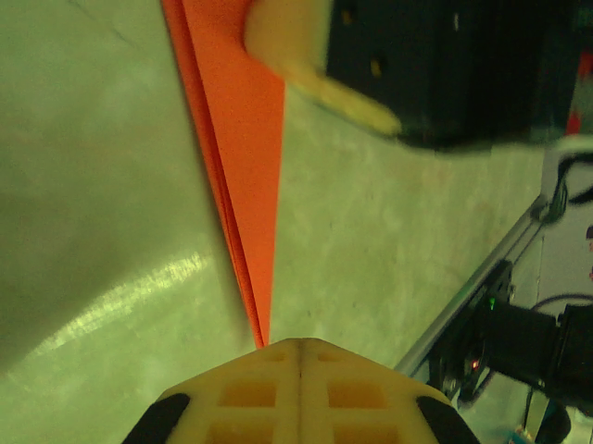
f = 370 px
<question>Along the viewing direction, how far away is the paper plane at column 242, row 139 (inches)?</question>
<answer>5.3 inches</answer>
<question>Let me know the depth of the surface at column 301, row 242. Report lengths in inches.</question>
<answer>6.7 inches</answer>
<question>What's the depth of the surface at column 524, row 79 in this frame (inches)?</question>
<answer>3.4 inches</answer>
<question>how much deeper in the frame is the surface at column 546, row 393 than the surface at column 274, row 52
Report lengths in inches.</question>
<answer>7.5 inches</answer>
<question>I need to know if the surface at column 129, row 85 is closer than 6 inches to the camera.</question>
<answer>yes</answer>
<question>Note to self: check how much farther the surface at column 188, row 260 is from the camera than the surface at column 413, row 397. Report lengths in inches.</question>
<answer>2.5 inches</answer>
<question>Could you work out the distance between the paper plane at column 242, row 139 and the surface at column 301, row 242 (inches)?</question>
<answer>2.3 inches</answer>
